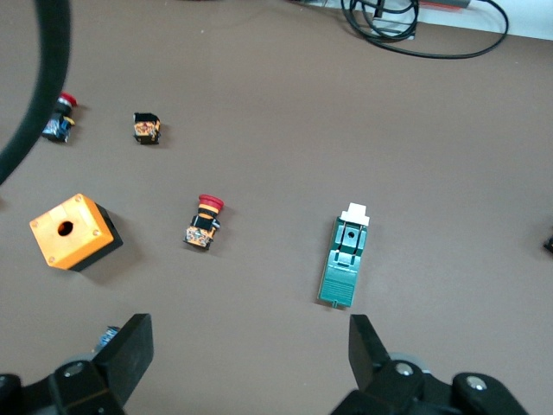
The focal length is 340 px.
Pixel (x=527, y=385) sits 42.8cm from the camera.
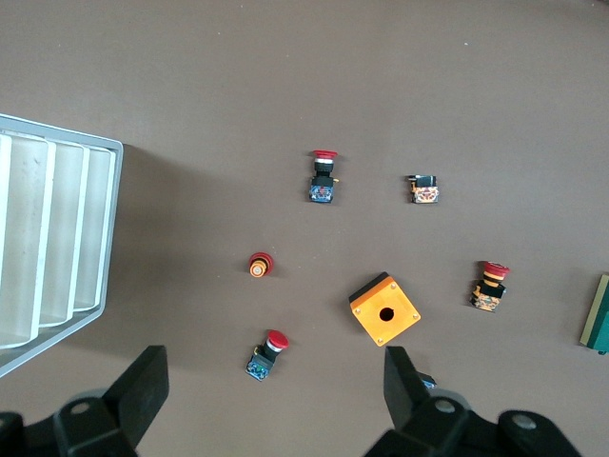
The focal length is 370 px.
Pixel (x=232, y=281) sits 60.8cm from the camera.
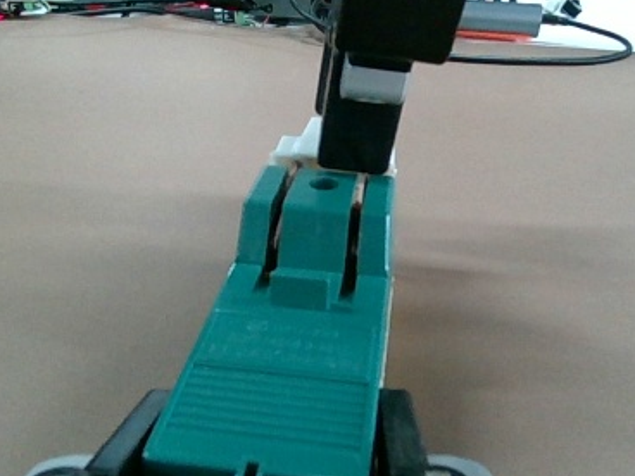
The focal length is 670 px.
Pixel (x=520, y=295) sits 23.0cm from the camera.
